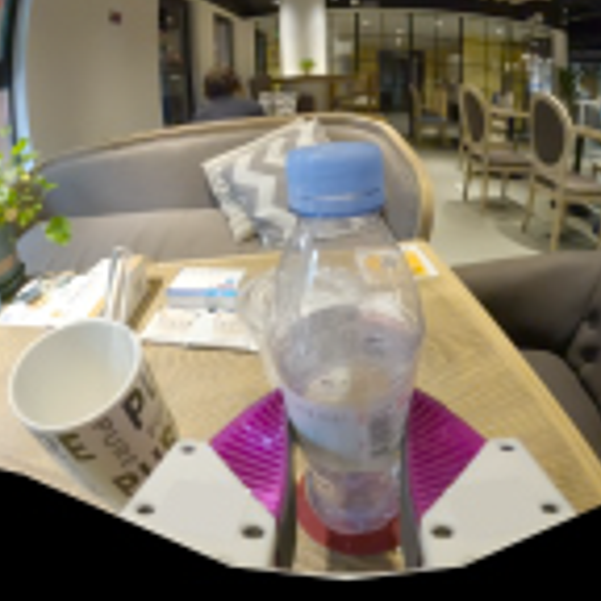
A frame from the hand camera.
**Question:** The white patterned mug located at (85, 402) closer than the wooden table located at (507, 369)? True or false?
**Answer:** true

**Question:** Estimate the camera's range to pixel (135, 206). In meters, please.
**Answer:** about 1.40 meters

**Question:** How far is pixel (448, 81) from me, looking through this camera, in meters?
**Answer:** about 5.09 meters

